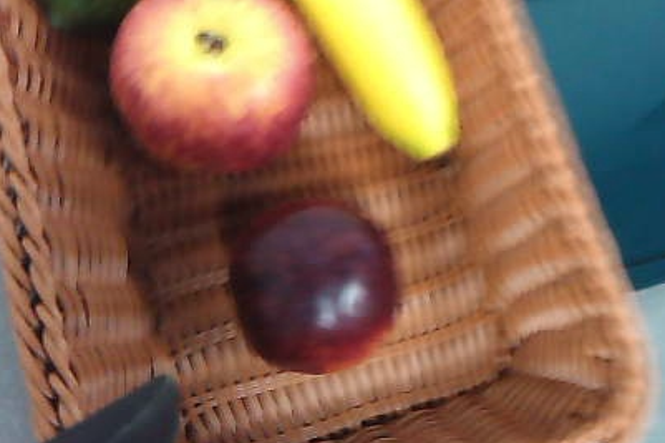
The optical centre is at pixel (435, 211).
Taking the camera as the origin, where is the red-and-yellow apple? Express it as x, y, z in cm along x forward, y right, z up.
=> (24.7, -7.3, 4.7)
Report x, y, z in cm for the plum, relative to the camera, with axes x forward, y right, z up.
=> (24.4, -3.9, -2.4)
